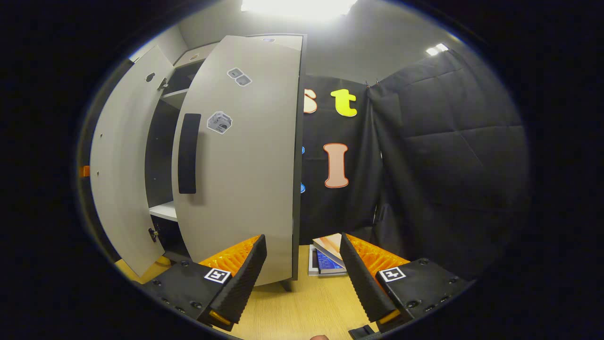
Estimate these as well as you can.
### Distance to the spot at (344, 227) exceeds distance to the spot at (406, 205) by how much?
24.3cm.

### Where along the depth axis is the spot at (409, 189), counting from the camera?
66.7cm.

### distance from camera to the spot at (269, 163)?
28.9cm.

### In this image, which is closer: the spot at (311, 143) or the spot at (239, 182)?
The spot at (239, 182).

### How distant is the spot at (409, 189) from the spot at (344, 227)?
50.3cm.

